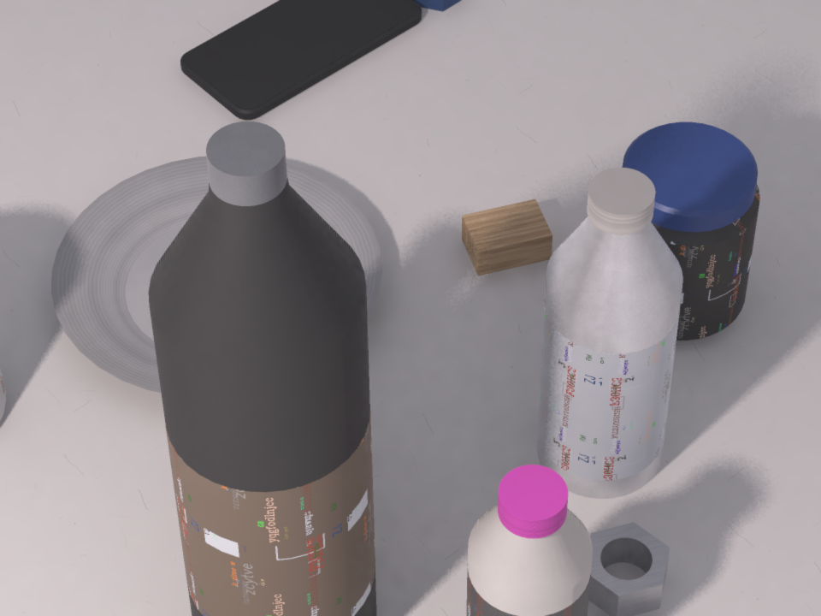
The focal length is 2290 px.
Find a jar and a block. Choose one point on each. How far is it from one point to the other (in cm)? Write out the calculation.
Jar: pixel (702, 216), depth ≈ 114.1 cm
Block: pixel (506, 237), depth ≈ 123.9 cm
Offset in the image plane ≈ 9.4 cm
Depth offset = 123.9 − 114.1 = 9.8 cm
Total distance = √(offset in the image plane² + depth offset²) = √(9.4² + 9.8²) = 13.6 cm
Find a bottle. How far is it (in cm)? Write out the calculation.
Pixel: (529, 551)
Edge pixels: (469, 540), (590, 540)
Size in the image = 590 − 469 = 121 px
Actual size ≈ 5.3 cm
Depth = focal length × actual size / size in the image = 2290 × 5.3 / 121 = 100.3 cm
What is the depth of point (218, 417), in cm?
92.3
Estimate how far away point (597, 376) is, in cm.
107.5
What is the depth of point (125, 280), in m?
1.240
